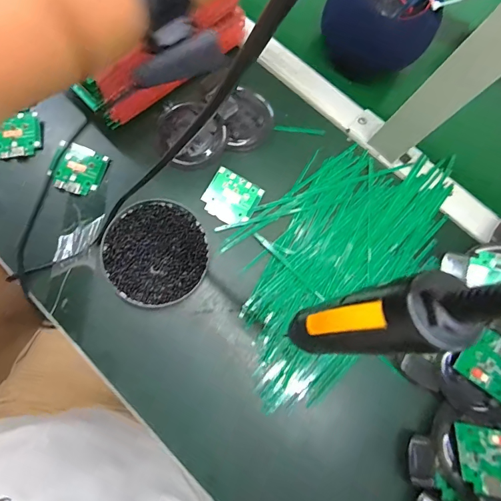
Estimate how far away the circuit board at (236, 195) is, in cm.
43.5
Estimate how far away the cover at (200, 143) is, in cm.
44.8
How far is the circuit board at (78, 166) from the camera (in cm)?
44.0
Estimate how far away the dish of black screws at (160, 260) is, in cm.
40.9
